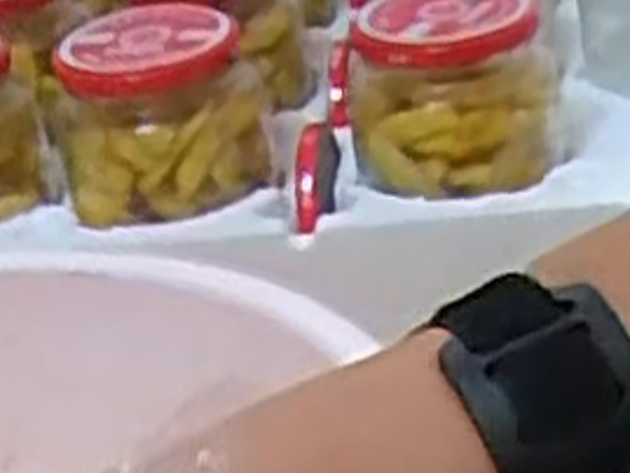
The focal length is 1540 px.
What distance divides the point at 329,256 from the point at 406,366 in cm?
27.0

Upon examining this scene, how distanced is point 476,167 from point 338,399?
11.12 inches

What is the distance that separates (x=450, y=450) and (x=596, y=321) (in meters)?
0.04

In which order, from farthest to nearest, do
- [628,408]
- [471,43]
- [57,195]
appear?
[57,195]
[471,43]
[628,408]

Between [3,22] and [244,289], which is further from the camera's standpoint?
[3,22]

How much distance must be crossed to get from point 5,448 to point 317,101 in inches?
9.84

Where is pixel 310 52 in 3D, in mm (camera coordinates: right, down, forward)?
(-2, -87, 735)

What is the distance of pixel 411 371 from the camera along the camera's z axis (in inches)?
12.11

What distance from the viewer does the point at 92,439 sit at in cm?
51.2

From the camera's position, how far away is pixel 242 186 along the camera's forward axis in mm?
620

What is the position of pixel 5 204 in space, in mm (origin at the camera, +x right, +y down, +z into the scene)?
(-121, -13, 624)

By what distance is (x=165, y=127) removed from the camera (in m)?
0.59

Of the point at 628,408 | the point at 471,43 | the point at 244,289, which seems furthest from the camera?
the point at 471,43

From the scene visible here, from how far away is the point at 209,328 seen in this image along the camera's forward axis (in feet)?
1.57

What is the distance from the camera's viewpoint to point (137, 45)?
23.74 inches

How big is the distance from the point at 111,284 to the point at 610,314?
0.21m

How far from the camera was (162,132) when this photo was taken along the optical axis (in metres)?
0.59

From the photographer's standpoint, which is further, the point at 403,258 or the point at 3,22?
the point at 3,22

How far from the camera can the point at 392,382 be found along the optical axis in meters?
0.31

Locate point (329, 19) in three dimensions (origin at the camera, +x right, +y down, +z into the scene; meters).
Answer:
(0.007, -0.108, 0.769)

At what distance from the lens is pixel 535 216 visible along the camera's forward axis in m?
0.57

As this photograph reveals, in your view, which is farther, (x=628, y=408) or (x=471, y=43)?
(x=471, y=43)

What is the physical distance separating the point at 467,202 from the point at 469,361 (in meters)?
0.28
